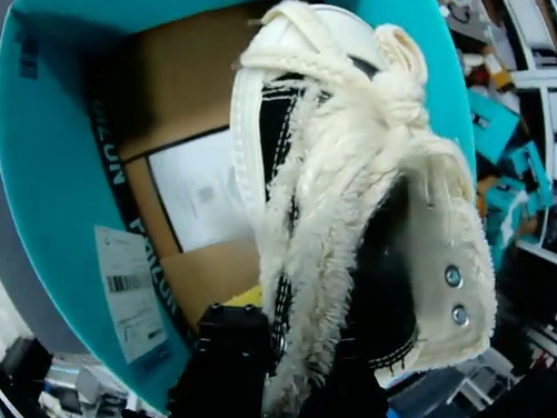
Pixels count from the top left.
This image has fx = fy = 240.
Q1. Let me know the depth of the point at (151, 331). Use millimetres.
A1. 177 millimetres.

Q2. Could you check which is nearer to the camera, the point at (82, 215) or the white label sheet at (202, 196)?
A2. The point at (82, 215).

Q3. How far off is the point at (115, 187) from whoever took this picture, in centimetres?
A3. 18.5 centimetres.

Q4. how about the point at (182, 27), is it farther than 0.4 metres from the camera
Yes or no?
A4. No.

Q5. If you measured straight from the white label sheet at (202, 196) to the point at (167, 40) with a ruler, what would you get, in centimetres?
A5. 17.6 centimetres.

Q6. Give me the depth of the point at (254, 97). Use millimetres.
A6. 81 millimetres.

